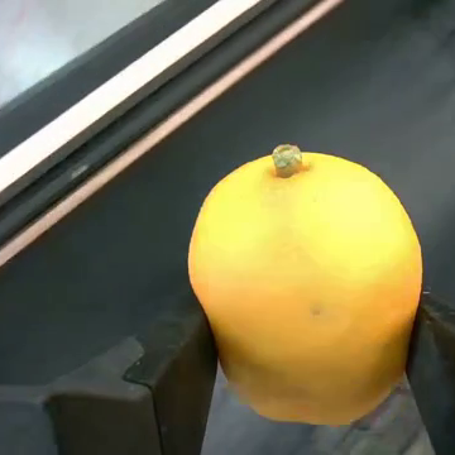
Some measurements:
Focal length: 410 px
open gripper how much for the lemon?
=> Maybe 52 mm.
